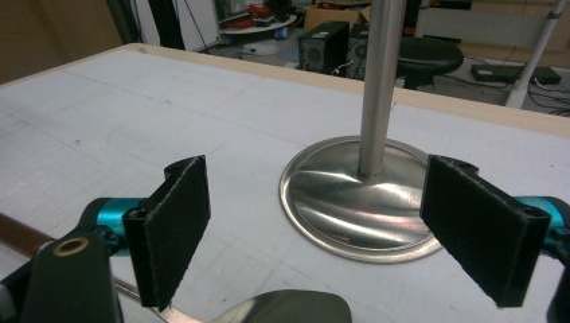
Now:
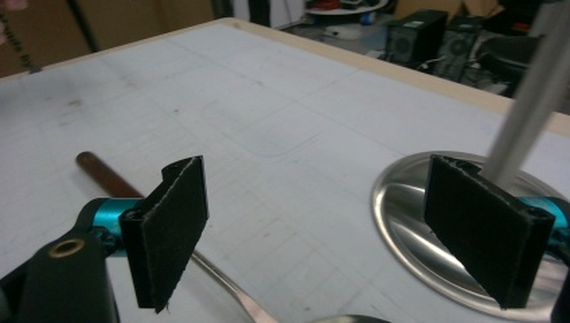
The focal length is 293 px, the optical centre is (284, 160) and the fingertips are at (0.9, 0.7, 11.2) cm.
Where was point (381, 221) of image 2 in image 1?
[287, 207]
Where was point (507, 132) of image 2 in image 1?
[368, 108]
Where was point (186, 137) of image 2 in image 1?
[90, 166]
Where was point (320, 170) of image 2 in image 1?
[231, 172]
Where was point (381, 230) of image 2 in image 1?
[288, 215]
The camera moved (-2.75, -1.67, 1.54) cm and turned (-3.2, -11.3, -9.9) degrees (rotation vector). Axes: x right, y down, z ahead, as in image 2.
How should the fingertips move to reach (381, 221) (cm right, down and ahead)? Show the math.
Match in image 1: (287, 207)
Lens distortion: small
With the camera's turn undone = (287, 207) rotated by (3.2, 11.3, 9.9) degrees = (338, 196)
Parallax in x = 338 - 381 = -43 px
Pixels from centre = 338 - 284 = 54 px
Depth = (focal length × move right - pixels from centre × move ahead) / parallax = (293 × (-2.75) - 54 × 1.54) / (-43) = (-805.75 - 83.16) / (-43) = -888.91 / (-43) = 20.7 cm
Right of the camera = (x - centre x) × depth / focal length = (381 - 284) × 20.7 / 293 = 6.9 cm
Down from the camera = (y - centre y) × depth / focal length = (221 - 160) × 20.7 / 293 = 4.3 cm
Offset = (right, down, depth) - fingertips = (6.9, 4.3, 20.7) - (0.9, 0.7, 11.2) = (6.0, 3.6, 9.5) cm
Between the fingers? no
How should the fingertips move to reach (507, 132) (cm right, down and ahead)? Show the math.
Match in image 1: (368, 108)
Lens distortion: small
With the camera's turn undone = (368, 108) rotated by (3.2, 11.3, 9.9) degrees = (447, 108)
Parallax in x = 447 - 507 = -60 px
Pixels from centre = 447 - 284 = 163 px
Depth = (focal length × move right - pixels from centre × move ahead) / parallax = (293 × (-2.75) - 163 × 1.54) / (-60) = (-805.75 - 251.02) / (-60) = -1056.77 / (-60) = 17.6 cm
Right of the camera = (x - centre x) × depth / focal length = (507 - 284) × 17.6 / 293 = 13.4 cm
Down from the camera = (y - centre y) × depth / focal length = (132 - 160) × 17.6 / 293 = -1.7 cm
Offset = (right, down, depth) - fingertips = (13.4, -1.7, 17.6) - (0.9, 0.7, 11.2) = (12.5, -2.4, 6.4) cm
Between the fingers? no
